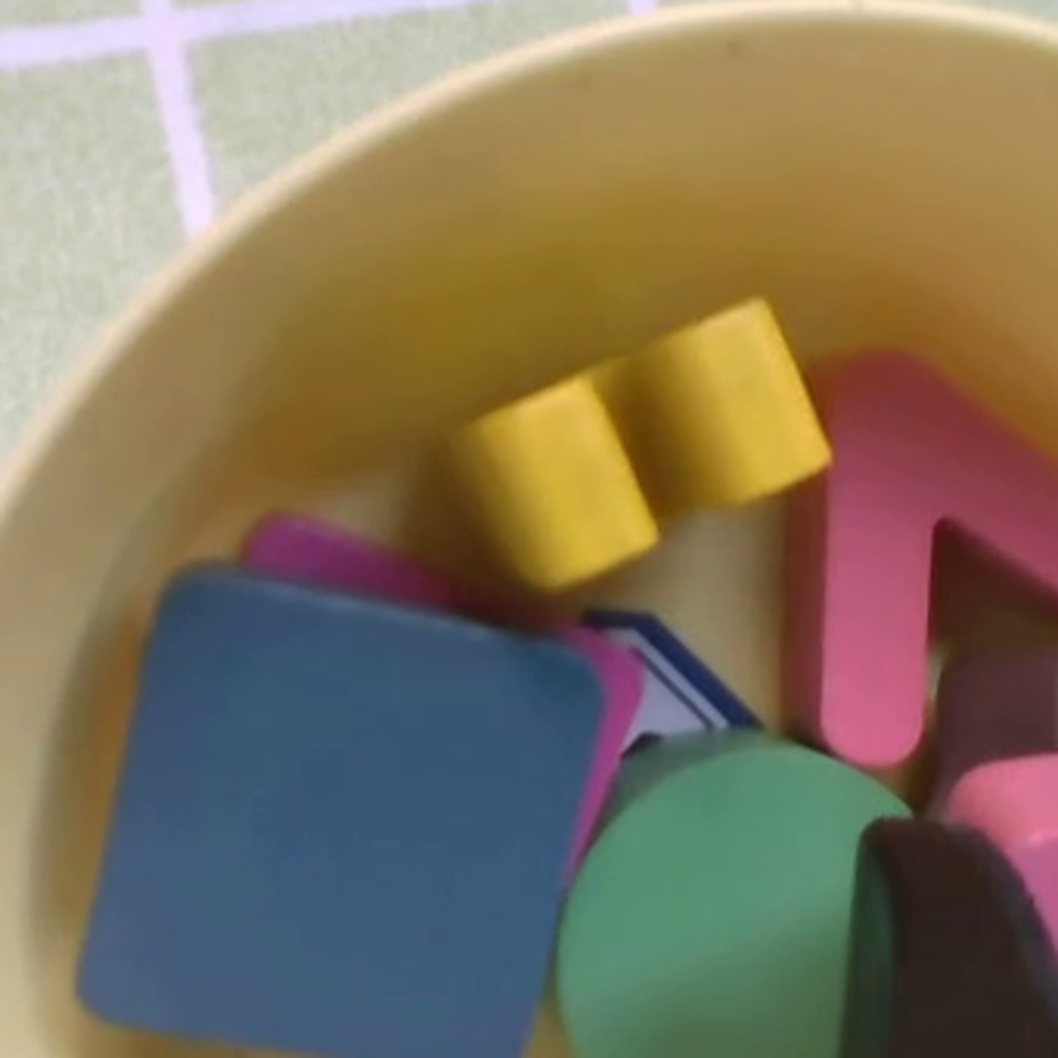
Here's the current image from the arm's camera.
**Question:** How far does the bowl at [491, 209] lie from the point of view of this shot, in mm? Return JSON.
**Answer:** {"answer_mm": 123}

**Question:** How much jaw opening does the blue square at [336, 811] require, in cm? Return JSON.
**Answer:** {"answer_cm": 3.1}

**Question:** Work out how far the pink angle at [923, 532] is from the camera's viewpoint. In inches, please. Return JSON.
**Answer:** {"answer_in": 5.9}

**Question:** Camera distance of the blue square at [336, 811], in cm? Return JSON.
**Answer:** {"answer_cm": 12.9}

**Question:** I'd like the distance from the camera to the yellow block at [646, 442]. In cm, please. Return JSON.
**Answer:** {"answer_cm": 12.9}

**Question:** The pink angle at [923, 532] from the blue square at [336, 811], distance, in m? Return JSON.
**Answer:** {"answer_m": 0.053}

